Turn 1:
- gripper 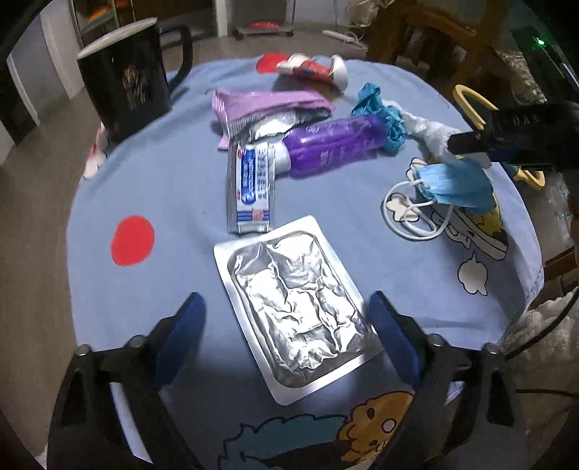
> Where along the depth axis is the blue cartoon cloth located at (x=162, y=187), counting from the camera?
5.8 inches.
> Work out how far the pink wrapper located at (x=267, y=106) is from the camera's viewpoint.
6.5 inches.
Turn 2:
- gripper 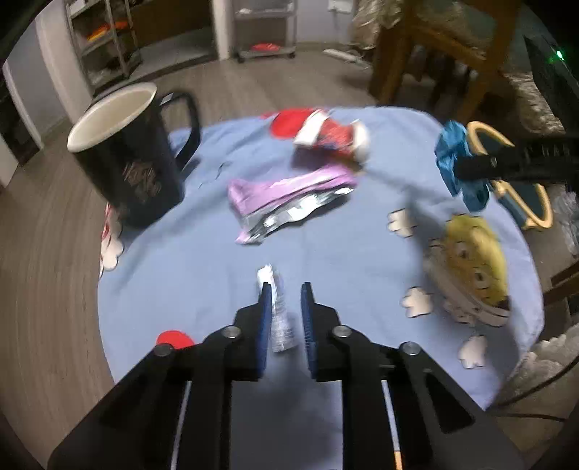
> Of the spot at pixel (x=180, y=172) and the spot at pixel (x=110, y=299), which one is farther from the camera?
The spot at pixel (x=180, y=172).
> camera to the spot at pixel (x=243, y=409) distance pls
4.8 inches.
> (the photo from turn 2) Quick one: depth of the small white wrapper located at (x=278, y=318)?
6.0 inches.
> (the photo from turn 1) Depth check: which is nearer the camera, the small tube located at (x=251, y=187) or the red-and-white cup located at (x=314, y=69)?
The small tube.
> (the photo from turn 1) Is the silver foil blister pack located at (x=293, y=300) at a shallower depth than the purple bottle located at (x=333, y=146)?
Yes.
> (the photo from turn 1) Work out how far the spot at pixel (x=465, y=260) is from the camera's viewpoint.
5.6 inches.
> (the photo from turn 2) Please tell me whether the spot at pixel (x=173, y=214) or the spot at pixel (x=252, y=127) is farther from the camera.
The spot at pixel (x=252, y=127).
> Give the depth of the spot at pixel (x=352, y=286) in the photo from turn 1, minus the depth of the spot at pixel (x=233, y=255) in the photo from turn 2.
-2.4 inches.
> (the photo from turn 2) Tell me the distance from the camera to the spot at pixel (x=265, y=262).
7.1 inches.
